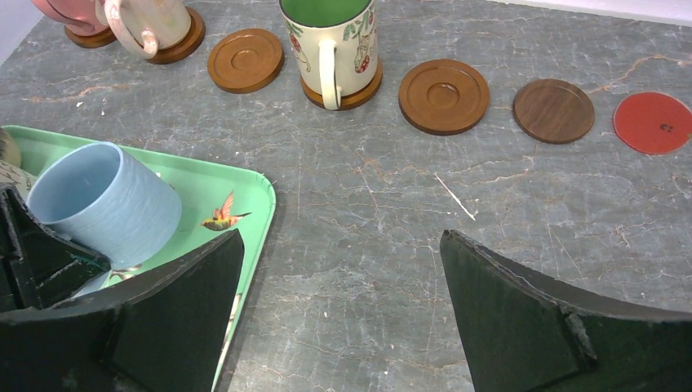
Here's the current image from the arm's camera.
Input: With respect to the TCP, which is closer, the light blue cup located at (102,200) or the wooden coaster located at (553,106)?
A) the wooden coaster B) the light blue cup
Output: B
